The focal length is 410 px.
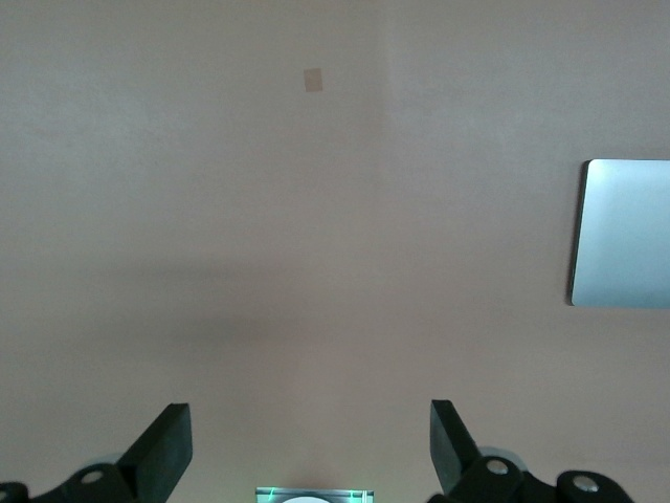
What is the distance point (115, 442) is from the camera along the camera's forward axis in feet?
2.178

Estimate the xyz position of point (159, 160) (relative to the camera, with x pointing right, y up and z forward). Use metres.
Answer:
(-0.256, 0.137, 0.580)

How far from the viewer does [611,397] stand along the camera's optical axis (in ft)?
2.039

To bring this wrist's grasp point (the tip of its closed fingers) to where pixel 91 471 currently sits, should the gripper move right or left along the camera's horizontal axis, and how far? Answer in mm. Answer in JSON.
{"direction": "left", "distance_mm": 53}

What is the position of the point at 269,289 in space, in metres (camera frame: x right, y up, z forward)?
(-0.103, -0.050, 0.609)

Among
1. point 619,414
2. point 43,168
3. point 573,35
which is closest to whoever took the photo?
point 573,35

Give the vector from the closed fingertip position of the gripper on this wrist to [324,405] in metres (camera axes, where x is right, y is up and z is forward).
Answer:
(-0.012, -0.173, 0.475)

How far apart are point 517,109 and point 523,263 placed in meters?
0.216

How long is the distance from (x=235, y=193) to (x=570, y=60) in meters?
0.492

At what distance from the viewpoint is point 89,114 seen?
57.1cm

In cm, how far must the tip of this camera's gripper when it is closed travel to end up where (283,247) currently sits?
44.4

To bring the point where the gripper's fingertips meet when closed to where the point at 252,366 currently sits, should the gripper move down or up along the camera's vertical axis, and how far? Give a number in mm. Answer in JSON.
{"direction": "down", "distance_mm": 109}

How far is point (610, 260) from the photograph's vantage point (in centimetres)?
57.8

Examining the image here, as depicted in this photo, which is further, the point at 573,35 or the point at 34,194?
the point at 34,194

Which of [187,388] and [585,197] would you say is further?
[187,388]

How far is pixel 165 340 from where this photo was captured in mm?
629

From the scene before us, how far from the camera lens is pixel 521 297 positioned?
0.598 m

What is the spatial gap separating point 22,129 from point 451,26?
618 mm

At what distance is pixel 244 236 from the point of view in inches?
23.44

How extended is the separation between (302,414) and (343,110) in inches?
18.30

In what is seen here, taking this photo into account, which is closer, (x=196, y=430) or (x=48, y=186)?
(x=48, y=186)

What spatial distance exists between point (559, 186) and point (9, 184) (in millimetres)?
797

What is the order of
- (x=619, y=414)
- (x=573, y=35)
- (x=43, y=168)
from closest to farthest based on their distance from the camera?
1. (x=573, y=35)
2. (x=43, y=168)
3. (x=619, y=414)

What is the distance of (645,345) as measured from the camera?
0.605 m

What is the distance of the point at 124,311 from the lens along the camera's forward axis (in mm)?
623

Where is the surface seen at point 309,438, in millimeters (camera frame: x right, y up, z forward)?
(-47, -294, 651)

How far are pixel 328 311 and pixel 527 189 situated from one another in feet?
1.102
